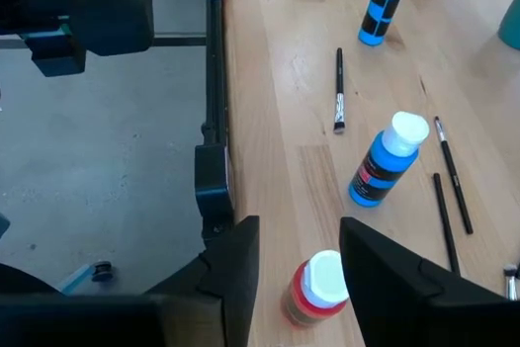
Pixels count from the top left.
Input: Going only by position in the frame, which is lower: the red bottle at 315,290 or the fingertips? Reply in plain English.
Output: In the frame, the red bottle at 315,290 appears lower than the fingertips.
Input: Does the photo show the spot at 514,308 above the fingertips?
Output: No.
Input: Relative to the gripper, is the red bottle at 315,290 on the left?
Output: No.
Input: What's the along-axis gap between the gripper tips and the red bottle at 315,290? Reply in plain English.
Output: The forward offset of the red bottle at 315,290 from the gripper's fingertips along the approach axis is 0.034 m.
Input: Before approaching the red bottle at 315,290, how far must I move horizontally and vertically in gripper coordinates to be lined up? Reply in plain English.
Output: Aligning the claw with the red bottle at 315,290 in the gripper frame takes 0.010 m right and 0.054 m down.
